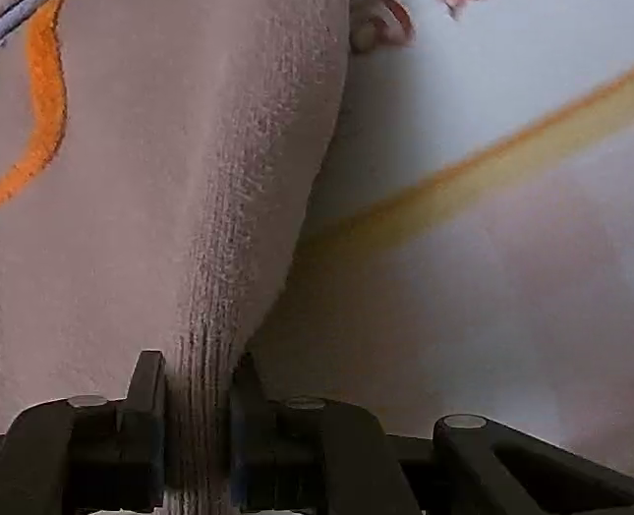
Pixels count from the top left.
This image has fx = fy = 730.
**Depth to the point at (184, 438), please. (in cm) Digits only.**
12.3

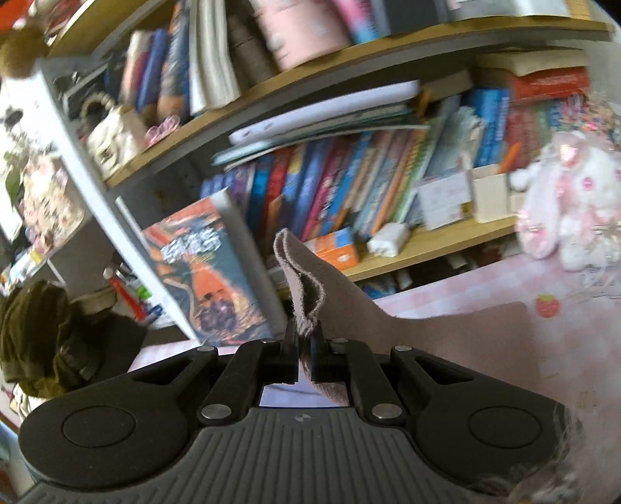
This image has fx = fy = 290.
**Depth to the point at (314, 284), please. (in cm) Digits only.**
14.4

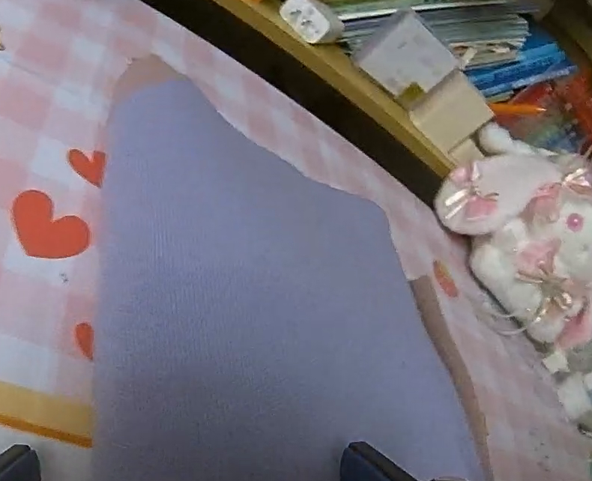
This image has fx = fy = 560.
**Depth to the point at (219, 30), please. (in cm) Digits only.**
44.1

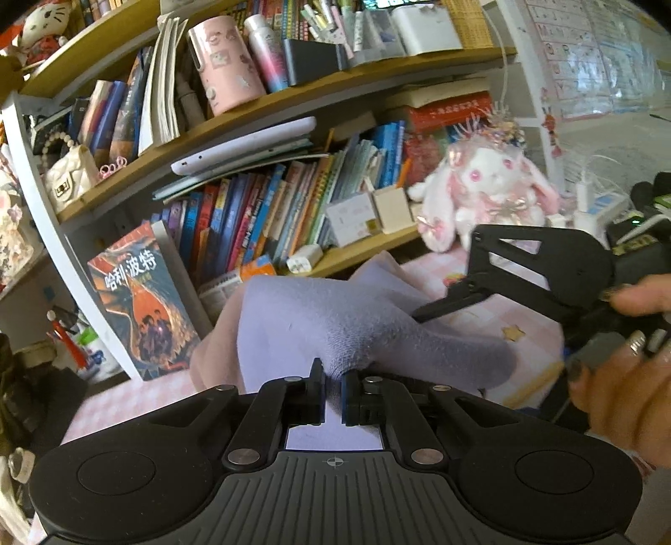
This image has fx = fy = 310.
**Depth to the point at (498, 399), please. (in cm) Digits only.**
23.4

